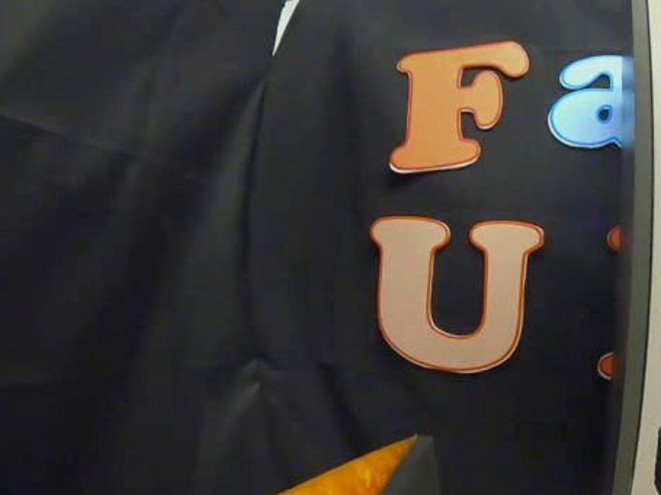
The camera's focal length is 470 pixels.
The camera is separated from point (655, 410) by thirty centimetres.
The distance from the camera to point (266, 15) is one hundred four centimetres.
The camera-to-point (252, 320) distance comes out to one hundred centimetres.
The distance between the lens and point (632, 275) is thirty-two centimetres.
